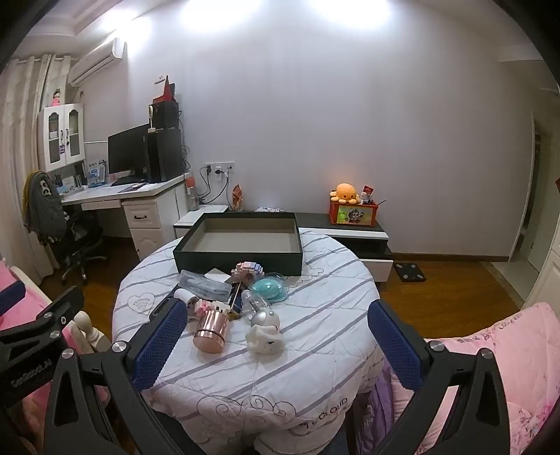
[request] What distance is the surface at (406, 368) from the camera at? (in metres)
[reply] I'd say 0.064m.
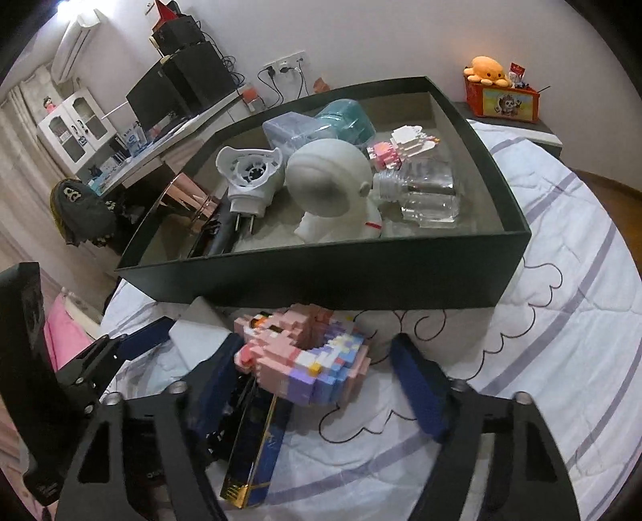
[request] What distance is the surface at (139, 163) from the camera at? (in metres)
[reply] I'd say 1.008m.
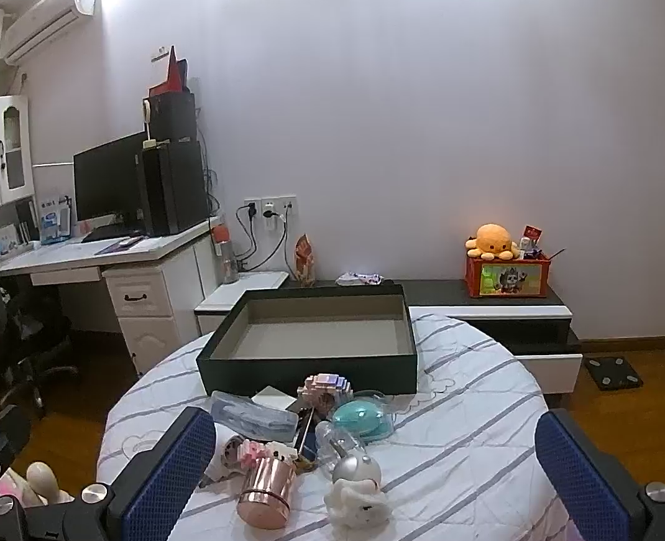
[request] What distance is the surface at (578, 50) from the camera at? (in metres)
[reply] I'd say 1.224m.
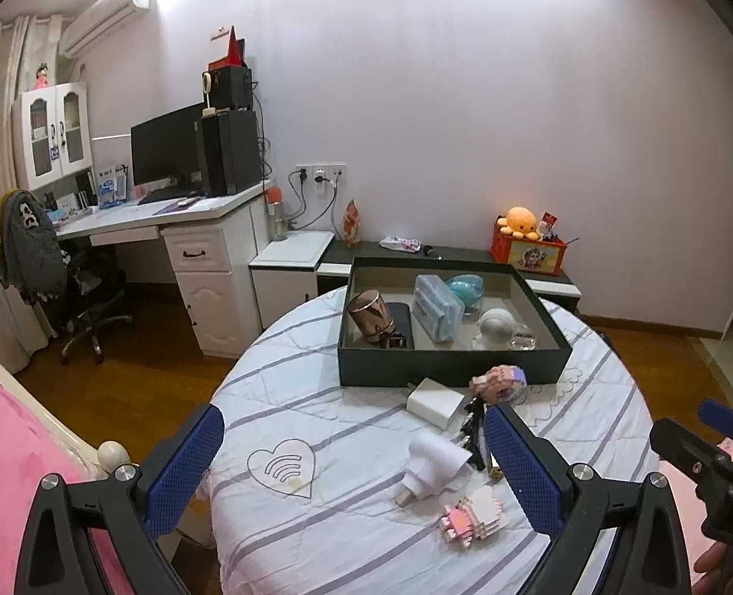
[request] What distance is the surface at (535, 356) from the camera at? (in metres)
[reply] I'd say 0.318m.
